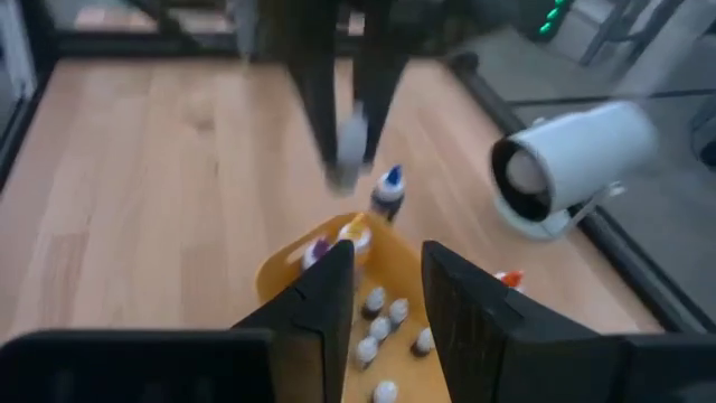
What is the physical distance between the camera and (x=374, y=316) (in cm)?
37.7

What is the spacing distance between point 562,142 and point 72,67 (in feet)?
2.41

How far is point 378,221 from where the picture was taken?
1.212ft

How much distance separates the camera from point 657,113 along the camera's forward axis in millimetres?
2550

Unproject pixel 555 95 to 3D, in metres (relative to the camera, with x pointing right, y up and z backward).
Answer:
(1.368, 0.719, -2.500)

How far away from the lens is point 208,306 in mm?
366

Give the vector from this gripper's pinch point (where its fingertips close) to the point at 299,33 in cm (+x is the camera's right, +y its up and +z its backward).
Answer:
(-3.7, 9.4, -5.6)

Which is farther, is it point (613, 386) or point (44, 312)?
point (44, 312)

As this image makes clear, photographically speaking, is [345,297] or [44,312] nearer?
[345,297]

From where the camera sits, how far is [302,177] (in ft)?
1.65

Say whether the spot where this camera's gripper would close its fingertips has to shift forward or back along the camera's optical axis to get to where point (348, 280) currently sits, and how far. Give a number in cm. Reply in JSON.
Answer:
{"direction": "back", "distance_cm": 2.7}

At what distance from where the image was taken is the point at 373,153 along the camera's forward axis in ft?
0.63

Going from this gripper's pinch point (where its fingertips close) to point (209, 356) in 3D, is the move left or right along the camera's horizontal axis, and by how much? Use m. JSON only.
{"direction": "left", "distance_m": 0.025}

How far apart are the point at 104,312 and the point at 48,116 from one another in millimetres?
339

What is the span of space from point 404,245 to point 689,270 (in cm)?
191.5

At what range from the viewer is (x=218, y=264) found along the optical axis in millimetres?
398

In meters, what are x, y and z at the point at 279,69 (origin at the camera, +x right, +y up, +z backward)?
(-0.145, 0.242, -0.679)

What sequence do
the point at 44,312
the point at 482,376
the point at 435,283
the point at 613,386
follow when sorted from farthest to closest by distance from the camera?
the point at 44,312 > the point at 435,283 > the point at 482,376 > the point at 613,386

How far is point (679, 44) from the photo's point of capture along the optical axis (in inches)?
129.87

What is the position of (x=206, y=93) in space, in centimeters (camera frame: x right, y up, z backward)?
(-24.7, 17.5, -59.9)

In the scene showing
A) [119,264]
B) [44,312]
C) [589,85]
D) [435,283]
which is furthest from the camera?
[589,85]

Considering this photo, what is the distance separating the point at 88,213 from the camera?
16.35 inches

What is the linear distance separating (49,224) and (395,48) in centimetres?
43.1

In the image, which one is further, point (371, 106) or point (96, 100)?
point (96, 100)

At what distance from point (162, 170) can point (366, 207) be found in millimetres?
270

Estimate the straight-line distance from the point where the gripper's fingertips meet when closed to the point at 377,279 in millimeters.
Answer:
306

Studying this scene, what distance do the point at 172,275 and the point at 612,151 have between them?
1.618 feet
